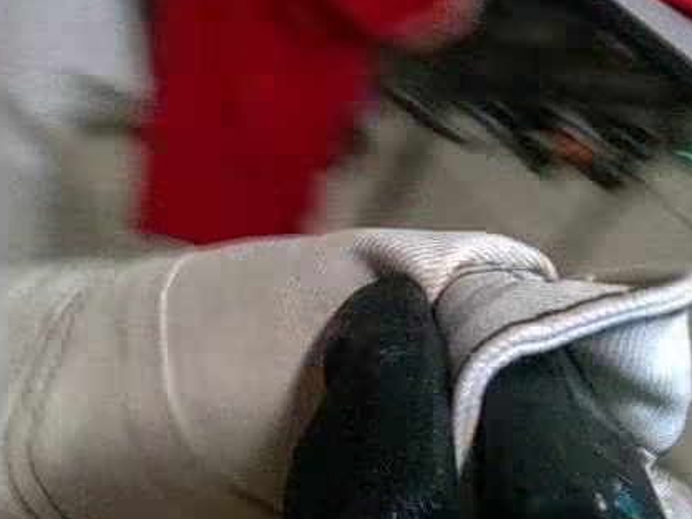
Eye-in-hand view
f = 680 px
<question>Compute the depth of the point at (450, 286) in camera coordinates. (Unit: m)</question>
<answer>That's 0.086 m.</answer>
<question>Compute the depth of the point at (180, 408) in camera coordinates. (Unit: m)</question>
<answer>That's 0.106 m.</answer>
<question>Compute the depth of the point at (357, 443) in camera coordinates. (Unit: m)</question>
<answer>That's 0.061 m.</answer>
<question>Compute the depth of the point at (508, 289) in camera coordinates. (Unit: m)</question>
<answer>That's 0.079 m.</answer>
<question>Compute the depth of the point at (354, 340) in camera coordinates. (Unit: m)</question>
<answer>That's 0.071 m.</answer>
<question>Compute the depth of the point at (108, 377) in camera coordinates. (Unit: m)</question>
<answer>That's 0.116 m.</answer>
